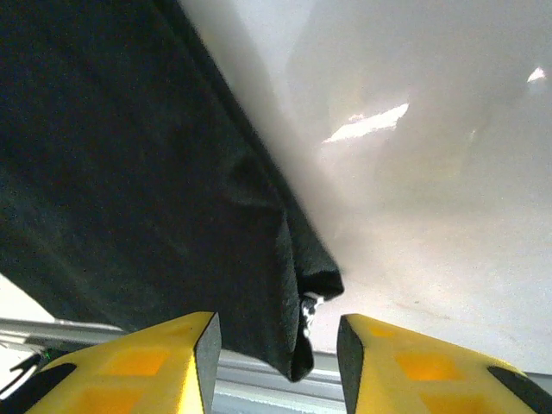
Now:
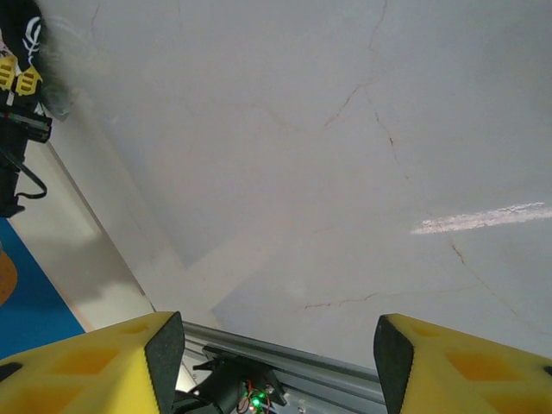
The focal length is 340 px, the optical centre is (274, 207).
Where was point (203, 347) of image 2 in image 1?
[26, 339]
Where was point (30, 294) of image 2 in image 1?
out of view
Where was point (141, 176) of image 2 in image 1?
out of view
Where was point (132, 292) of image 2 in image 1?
out of view
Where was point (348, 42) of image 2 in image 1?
out of view
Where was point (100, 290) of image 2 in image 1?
out of view
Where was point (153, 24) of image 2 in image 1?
out of view
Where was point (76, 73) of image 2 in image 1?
out of view
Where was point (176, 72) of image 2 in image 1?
out of view
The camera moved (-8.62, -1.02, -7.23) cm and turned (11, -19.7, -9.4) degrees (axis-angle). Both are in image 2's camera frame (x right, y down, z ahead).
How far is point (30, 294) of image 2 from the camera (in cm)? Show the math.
Same point in image 1: out of view, so can't triangulate
Estimated depth: about 64.7 cm
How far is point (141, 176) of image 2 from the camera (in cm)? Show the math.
Same point in image 1: out of view, so can't triangulate
Estimated depth: about 44.0 cm
